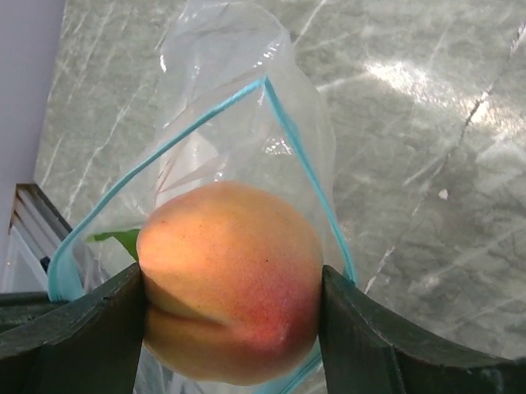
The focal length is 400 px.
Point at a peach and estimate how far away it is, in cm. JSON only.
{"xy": [232, 257], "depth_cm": 12.0}
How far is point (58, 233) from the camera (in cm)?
53.7
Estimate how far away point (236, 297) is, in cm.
11.8
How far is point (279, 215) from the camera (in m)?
0.132
